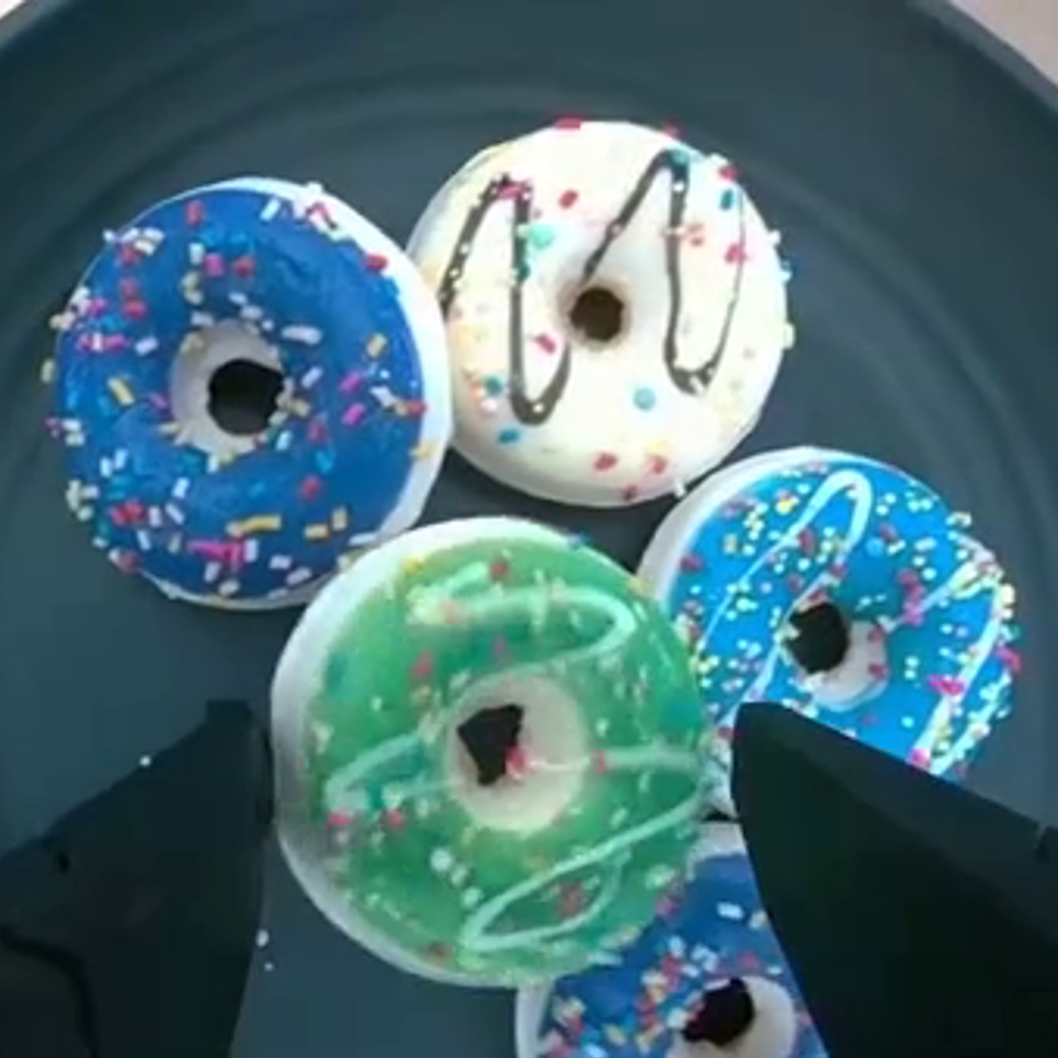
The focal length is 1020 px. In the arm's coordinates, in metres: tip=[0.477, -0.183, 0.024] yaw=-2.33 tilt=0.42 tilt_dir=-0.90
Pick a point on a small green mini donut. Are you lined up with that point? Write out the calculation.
Small green mini donut: pixel (491, 728)
Spot straight below the gripper: (509, 742)
Error right in the picture: about -0.002 m
Error up in the picture: about 0.001 m
Picture right, in the arm's axes = (cos(yaw), sin(yaw)) = (cos(-2.33), sin(-2.33)) = (-0.688, -0.725)
Picture up, in the arm's axes = (-sin(yaw), cos(yaw)) = (0.725, -0.688)
Move = error right * picture right + error up * picture up = -0.002 * (-0.688, -0.725) + 0.001 * (0.725, -0.688) = (0.002, 0.001) m
Target = tip + move = (0.477, -0.183) + (0.002, 0.001) = (0.479, -0.182) m
Length of the move = sqrt(0.002^2 + 0.001^2) = 0.002 m
Lined up (within 0.02 m)? 0.002 < 0.02, so yes
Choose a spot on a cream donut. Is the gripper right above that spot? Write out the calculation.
Cream donut: pixel (597, 254)
Spot straight below the gripper: (509, 742)
Error right in the picture: about 0.011 m
Error up in the picture: about 0.056 m
Picture right, in the arm's axes = (cos(yaw), sin(yaw)) = (cos(-2.33), sin(-2.33)) = (-0.688, -0.725)
Picture up, in the arm's axes = (-sin(yaw), cos(yaw)) = (0.725, -0.688)
Move = error right * picture right + error up * picture up = 0.011 * (-0.688, -0.725) + 0.056 * (0.725, -0.688) = (0.033, -0.047) m
Target = tip + move = (0.477, -0.183) + (0.033, -0.047) = (0.510, -0.230) m
Length of the move = sqrt(0.033^2 + (-0.047)^2) = 0.057 m
Lined up (within 0.02 m)? 0.057 >= 0.02, so no
